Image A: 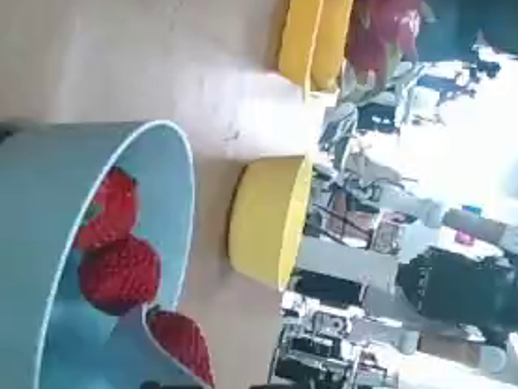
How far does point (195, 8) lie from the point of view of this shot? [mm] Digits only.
391
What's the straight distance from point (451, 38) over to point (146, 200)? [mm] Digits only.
1048
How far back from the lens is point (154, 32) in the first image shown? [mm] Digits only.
341
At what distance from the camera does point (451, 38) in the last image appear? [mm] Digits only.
1226
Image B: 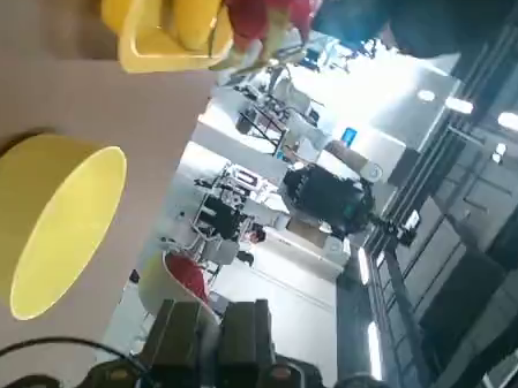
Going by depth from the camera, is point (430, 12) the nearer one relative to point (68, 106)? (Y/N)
N.
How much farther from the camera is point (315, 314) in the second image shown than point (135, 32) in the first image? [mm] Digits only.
6457
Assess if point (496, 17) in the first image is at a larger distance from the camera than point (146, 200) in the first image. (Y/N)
Y.
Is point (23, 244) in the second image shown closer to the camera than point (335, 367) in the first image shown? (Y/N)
Y.
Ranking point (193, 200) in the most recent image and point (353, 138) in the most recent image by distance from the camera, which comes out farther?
point (353, 138) in the most recent image
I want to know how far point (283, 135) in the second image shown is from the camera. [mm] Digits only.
5875
